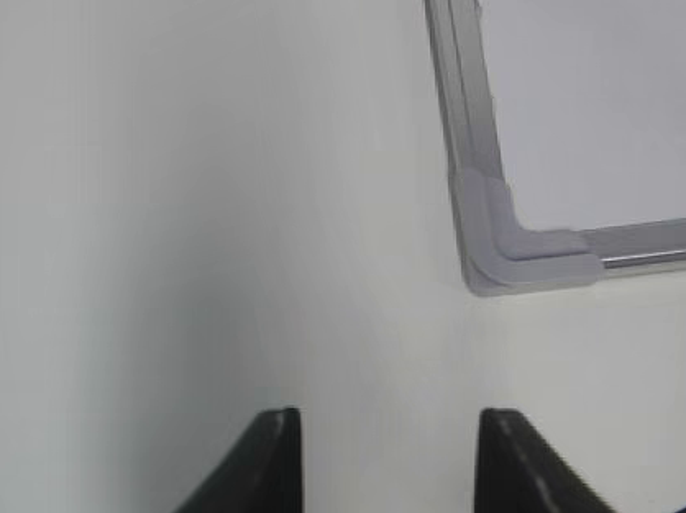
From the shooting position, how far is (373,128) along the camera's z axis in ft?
1.115

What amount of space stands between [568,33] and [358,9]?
0.297 ft

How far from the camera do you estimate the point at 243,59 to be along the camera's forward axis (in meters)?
0.351

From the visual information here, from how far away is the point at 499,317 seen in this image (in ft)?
1.051

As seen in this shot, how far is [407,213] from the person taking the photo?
33.1 cm

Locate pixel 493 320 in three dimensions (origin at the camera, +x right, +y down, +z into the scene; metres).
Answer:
(0.060, 0.025, 0.320)

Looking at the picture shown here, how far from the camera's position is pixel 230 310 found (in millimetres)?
325

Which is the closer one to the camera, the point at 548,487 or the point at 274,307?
the point at 548,487

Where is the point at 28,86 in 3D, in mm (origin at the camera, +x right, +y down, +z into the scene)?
(-135, -74, 353)

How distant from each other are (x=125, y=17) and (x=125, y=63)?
0.073ft

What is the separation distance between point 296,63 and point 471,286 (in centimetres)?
12.3

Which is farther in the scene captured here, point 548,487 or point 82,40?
point 82,40

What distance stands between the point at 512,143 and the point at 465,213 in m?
0.038

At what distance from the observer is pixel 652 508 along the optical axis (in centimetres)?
30.1

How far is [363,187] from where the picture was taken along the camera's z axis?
1.096 ft

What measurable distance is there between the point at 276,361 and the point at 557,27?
182 millimetres

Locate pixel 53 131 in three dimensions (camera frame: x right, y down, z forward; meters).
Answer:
(-0.123, -0.053, 0.347)

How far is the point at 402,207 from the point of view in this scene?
0.331 m

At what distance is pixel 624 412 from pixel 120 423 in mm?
195

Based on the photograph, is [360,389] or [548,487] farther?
[360,389]

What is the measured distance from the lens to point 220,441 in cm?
31.3
